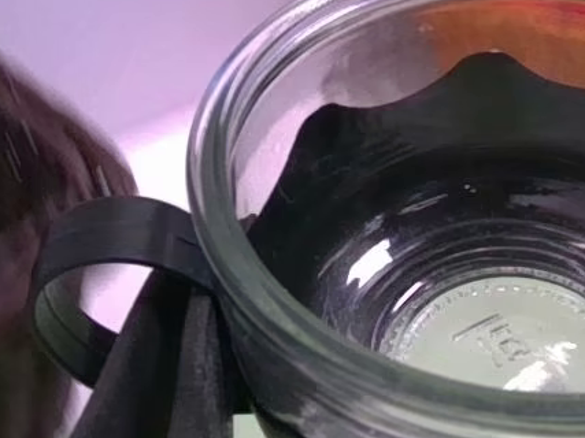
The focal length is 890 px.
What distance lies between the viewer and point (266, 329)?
3.63 inches

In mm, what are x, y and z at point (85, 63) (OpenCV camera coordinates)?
(-90, -69, 418)

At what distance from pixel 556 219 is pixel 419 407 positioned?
0.200 ft

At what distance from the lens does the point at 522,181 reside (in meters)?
0.137

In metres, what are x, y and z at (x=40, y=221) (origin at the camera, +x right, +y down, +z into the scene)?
(-0.073, 0.001, 0.278)

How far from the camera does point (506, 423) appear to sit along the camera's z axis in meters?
0.081

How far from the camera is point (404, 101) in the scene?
0.135 metres

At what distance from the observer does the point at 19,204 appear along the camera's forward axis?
29.0 cm

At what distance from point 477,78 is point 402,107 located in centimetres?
1.2

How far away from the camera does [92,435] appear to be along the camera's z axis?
0.289 feet

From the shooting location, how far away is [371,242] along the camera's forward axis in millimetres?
136

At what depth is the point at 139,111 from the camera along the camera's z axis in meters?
0.446

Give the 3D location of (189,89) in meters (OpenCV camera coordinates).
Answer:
(-0.049, -0.064, 0.458)

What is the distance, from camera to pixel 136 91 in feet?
1.442
